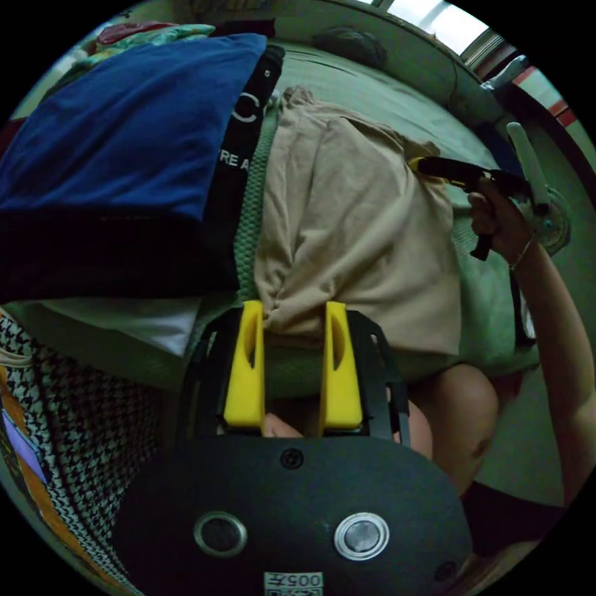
Estimate the real-world distance between point (326,261) and point (191,262). [centimetres] A rough figure will do. Answer in JSON.
Answer:
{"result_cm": 16}
At what distance from the camera does point (293,354) appear, in centimetres? A rough figure will do. Answer in JSON.
Answer:
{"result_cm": 23}
Give the 3D distance separating point (377,238) and point (272,385). [centimetres] A rough figure will do. Answer in JSON.
Answer:
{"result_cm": 25}
Compute the norm of the vector from point (293,354) to point (150,204). [centimetres] A rough figure will do. Answer in JSON.
Answer:
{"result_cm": 23}
Relative to the camera, is point (377,238) nearer than point (170,291)? Answer in JSON.
Answer:
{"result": false}
How far is point (150,204) from me, looking through this camera, in centimetres? A rough figure will do. Answer in JSON.
Answer:
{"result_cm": 13}
Tell me if point (326,261) is nearer to the camera than 40 centimeters. Answer in JSON.
Answer:
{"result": true}
